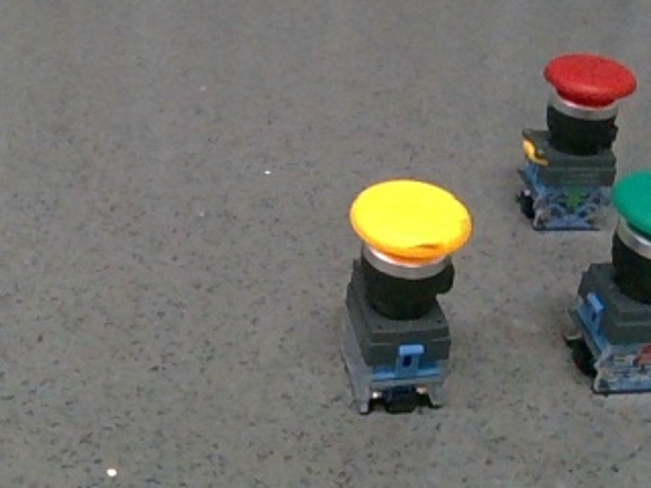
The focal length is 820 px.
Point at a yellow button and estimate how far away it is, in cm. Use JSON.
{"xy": [407, 219], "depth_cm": 25.7}
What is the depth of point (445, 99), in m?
0.502
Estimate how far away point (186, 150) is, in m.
0.442
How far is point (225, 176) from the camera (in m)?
0.419
